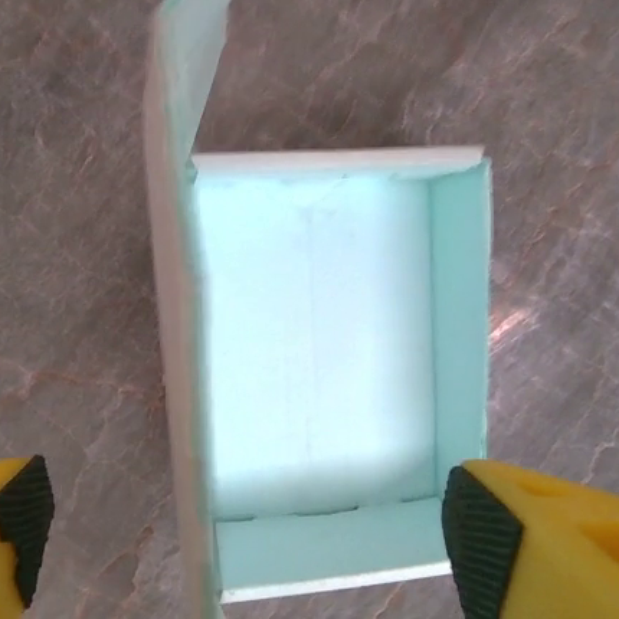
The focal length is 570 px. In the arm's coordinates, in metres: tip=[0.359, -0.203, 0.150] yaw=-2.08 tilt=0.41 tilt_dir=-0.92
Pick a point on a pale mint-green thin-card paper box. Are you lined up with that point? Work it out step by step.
Pale mint-green thin-card paper box: pixel (324, 274)
Where the gripper would land: (193, 336)
Error right in the image ≈ 0.054 m
Error up in the image ≈ 0.024 m
Image right, in the arm's axes = (cos(yaw), sin(yaw)) = (cos(-2.08), sin(-2.08)) = (-0.487, -0.873)
Image up, in the arm's axes = (-sin(yaw), cos(yaw)) = (0.873, -0.487)
Move = error right × image right + error up × image up = 0.054 × (-0.487, -0.873) + 0.024 × (0.873, -0.487) = (-0.005, -0.059) m
Goal = tip + move = (0.359, -0.203) + (-0.005, -0.059) = (0.354, -0.262) m
Length of the move = √((-0.005)² + (-0.059)²) = 0.059 m
Lined up (within 0.02 m)? 0.059 ≥ 0.02, so no
